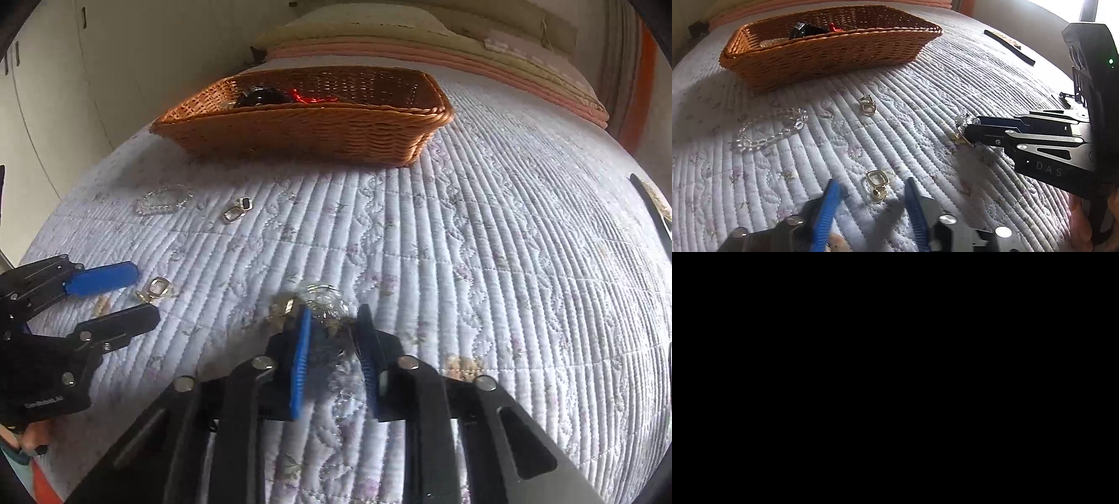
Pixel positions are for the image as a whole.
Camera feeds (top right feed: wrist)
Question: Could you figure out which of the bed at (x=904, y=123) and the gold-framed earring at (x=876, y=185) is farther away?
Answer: the bed

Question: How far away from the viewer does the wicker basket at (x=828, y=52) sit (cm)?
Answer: approx. 18 cm

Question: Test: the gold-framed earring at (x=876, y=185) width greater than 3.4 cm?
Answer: no

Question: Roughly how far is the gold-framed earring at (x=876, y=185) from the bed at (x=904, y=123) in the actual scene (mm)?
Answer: approx. 68 mm

